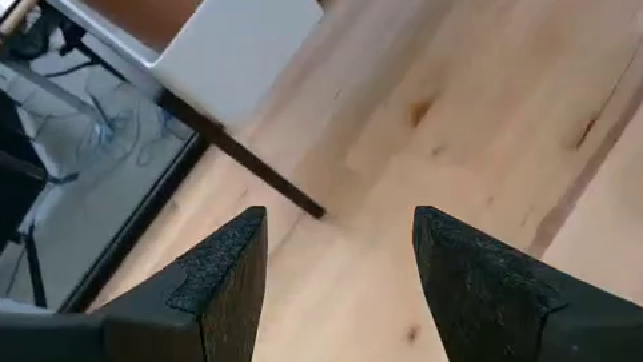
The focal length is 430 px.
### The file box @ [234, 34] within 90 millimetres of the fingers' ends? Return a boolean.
false

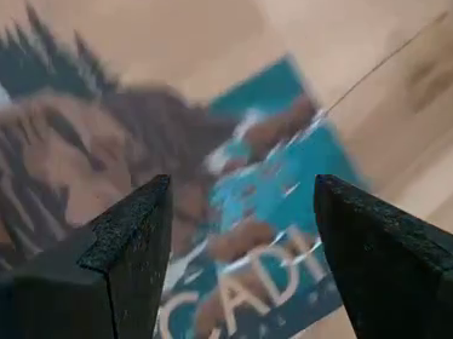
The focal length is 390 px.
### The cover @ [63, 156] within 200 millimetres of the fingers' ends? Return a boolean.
true

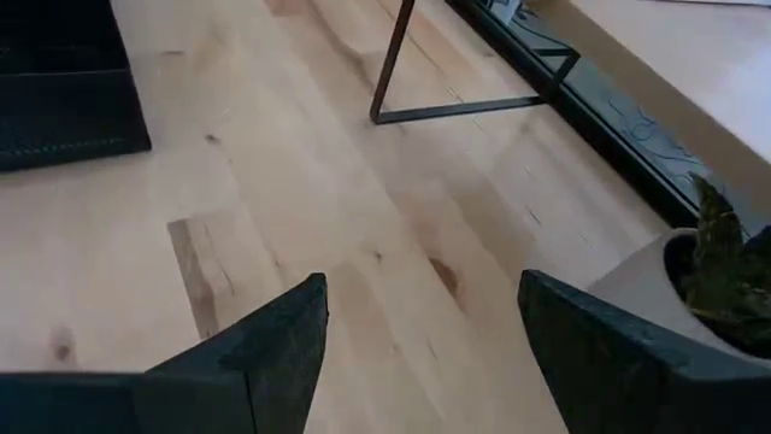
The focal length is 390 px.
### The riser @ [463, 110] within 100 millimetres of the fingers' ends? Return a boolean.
false

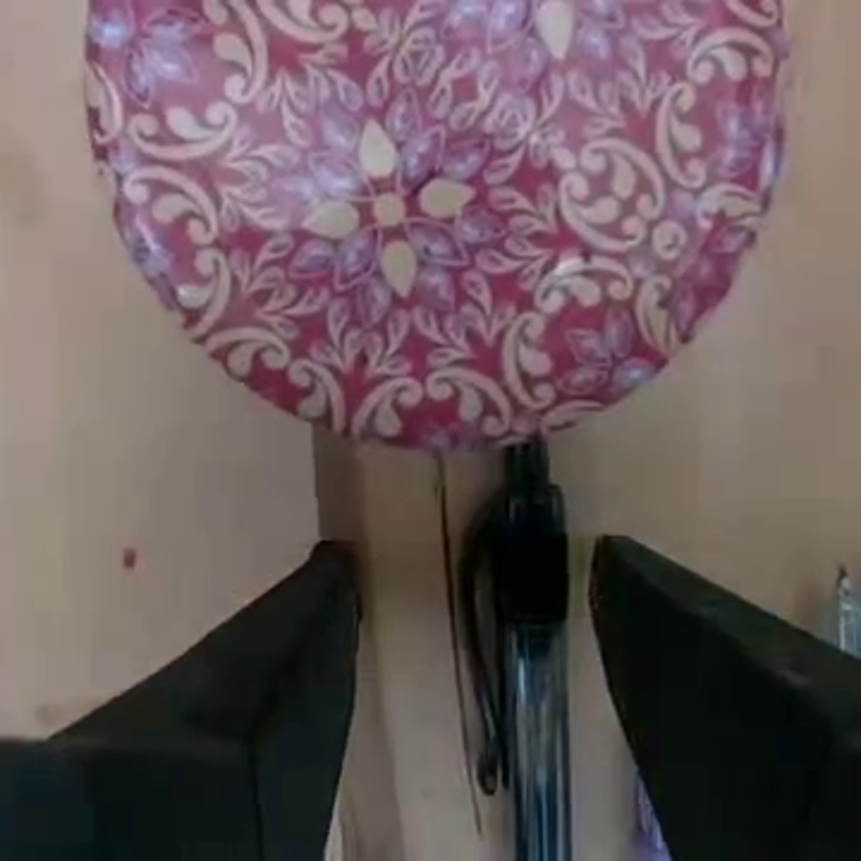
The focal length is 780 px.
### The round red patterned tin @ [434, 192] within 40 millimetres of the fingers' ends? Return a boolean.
false

